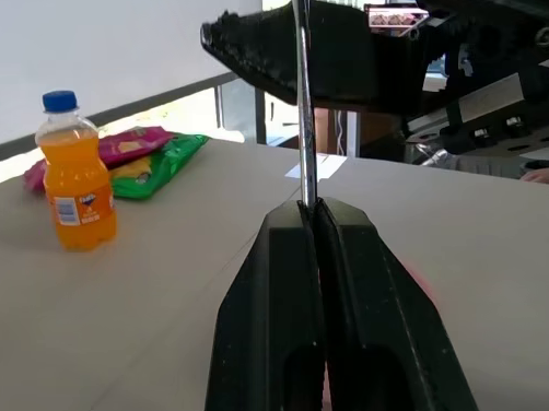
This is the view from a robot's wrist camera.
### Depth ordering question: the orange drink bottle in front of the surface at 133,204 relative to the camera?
Yes

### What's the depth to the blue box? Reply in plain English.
I can't answer that: there isn't a blue box in the photo.

